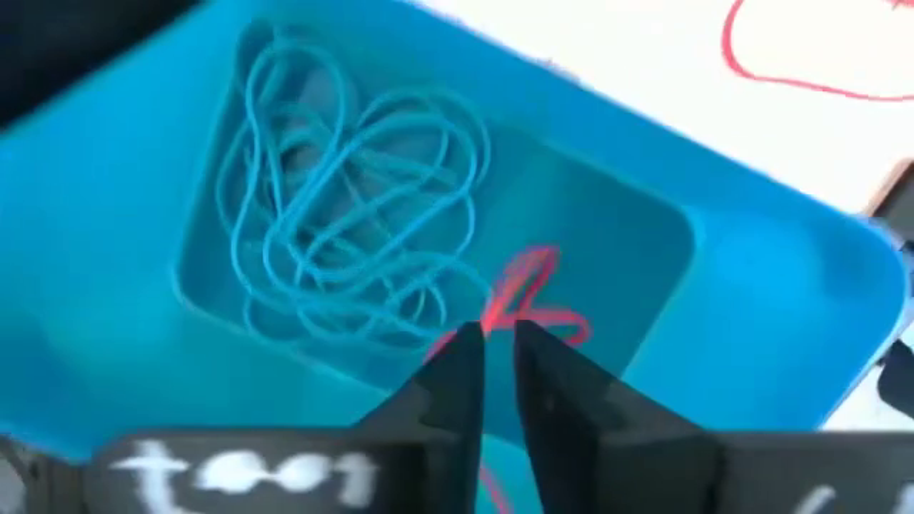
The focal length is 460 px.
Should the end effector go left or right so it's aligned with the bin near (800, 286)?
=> right
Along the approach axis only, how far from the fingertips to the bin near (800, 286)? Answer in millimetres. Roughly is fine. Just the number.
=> 11
